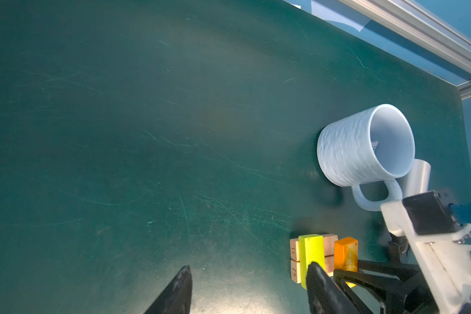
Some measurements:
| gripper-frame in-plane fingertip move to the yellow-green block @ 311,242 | 0.083m to the right / 0.100m down |
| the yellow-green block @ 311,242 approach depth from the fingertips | 0.110m |
